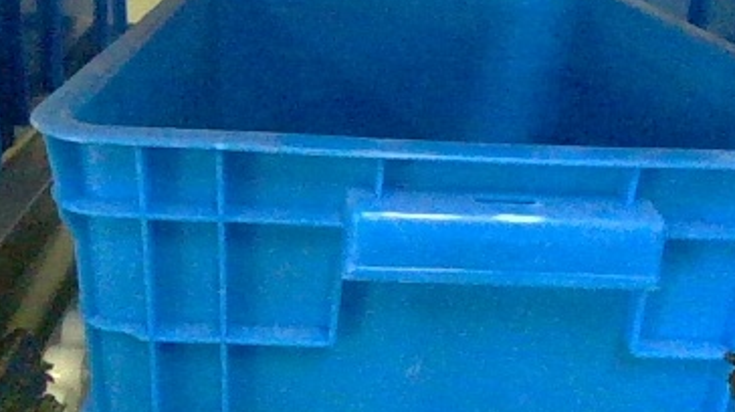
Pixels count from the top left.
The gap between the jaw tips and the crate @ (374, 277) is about 0.164 metres.
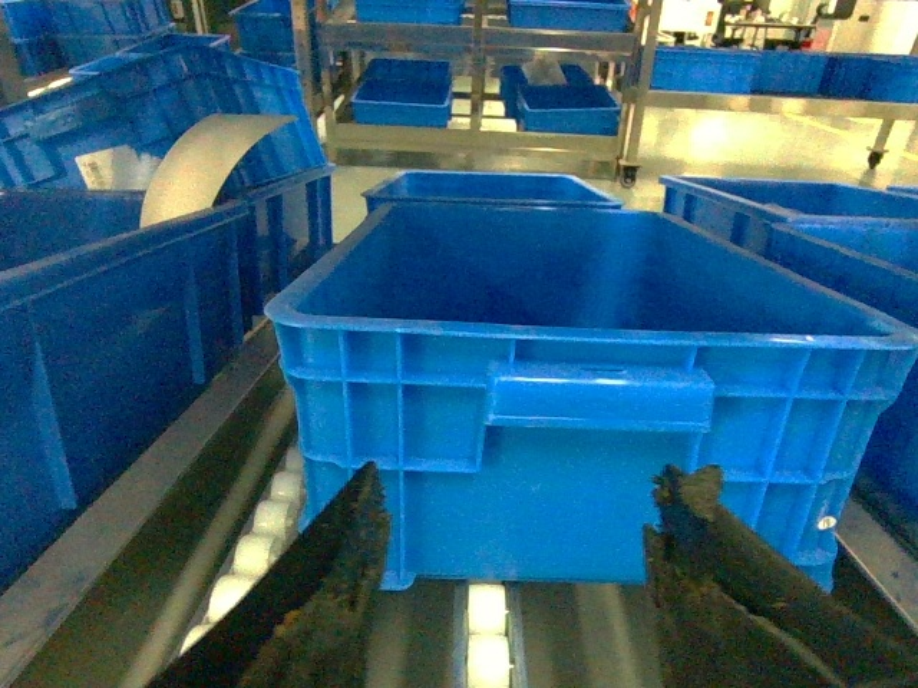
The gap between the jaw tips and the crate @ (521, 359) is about 0.169 metres.
